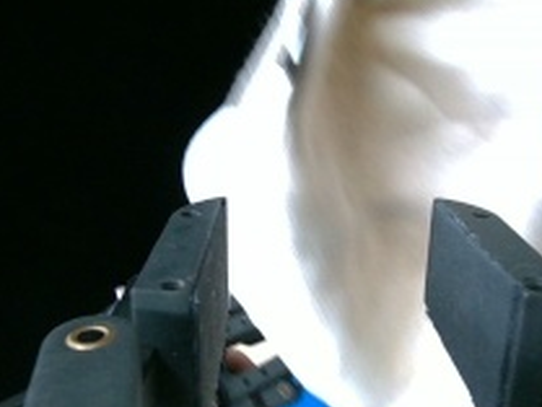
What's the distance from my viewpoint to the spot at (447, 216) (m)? 0.096 m
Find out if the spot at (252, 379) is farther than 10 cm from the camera yes
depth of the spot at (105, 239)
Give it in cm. 123.7 cm
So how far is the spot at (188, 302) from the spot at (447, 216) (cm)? 4.8 cm
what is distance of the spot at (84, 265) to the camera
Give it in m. 1.219 m
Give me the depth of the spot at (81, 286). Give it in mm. 1224 mm
